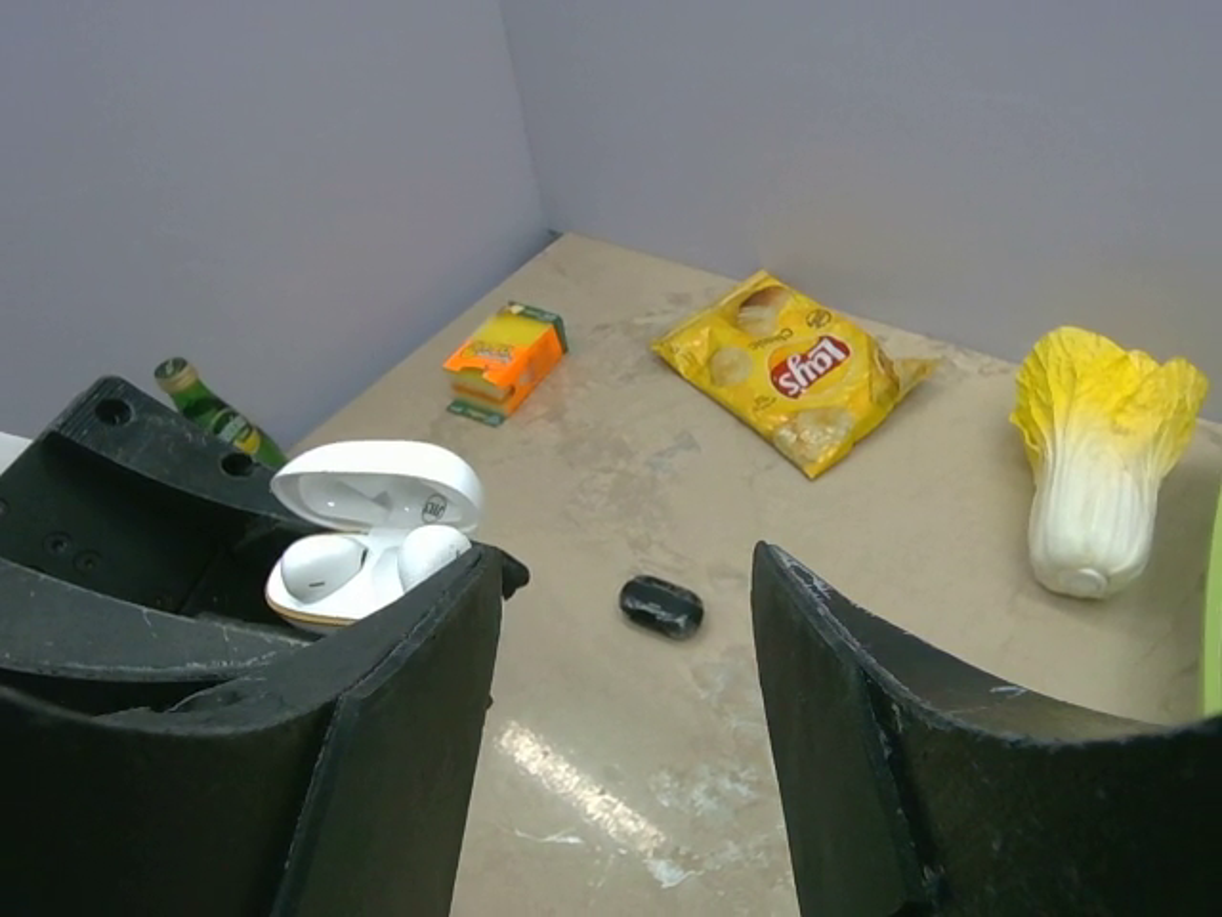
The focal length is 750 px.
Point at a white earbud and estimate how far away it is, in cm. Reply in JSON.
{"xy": [319, 562], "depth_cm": 16.3}
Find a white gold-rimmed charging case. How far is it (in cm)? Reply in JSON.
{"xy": [371, 491], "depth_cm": 16.8}
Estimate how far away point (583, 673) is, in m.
0.562
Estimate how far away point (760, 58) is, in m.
0.683
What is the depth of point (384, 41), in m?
0.732
